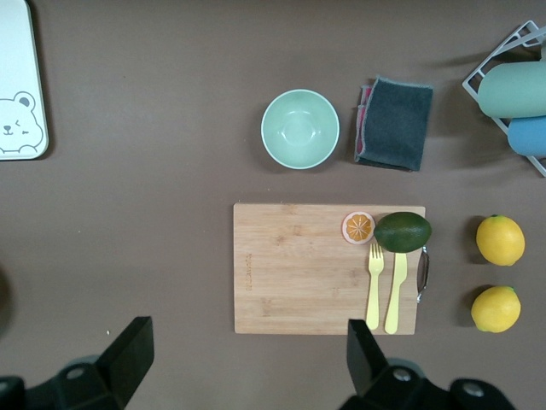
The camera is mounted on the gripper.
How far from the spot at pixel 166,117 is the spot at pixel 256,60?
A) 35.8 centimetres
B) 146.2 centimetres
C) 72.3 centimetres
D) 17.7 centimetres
D

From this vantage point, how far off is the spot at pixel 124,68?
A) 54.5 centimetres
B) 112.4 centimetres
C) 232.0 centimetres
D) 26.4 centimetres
A

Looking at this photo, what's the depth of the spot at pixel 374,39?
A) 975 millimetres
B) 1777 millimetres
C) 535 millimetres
C

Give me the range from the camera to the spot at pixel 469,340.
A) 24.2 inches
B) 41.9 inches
A

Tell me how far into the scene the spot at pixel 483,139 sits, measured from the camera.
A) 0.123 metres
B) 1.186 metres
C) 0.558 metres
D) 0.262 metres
C

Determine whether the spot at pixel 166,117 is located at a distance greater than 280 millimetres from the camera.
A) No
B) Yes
B

